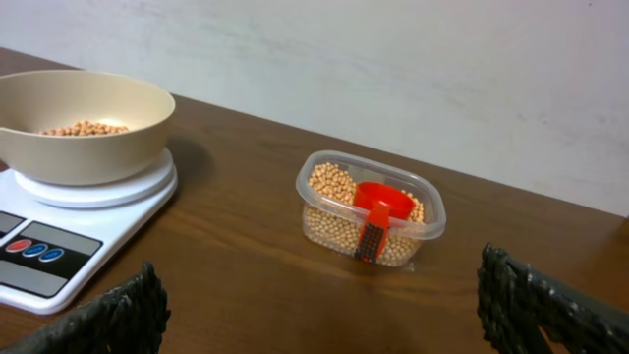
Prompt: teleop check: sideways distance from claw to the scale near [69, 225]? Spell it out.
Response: twenty-one centimetres to the left

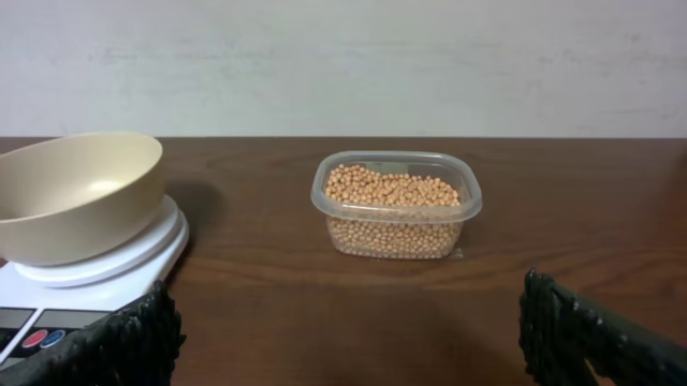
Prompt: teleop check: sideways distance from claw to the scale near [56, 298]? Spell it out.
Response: twenty-four centimetres to the left

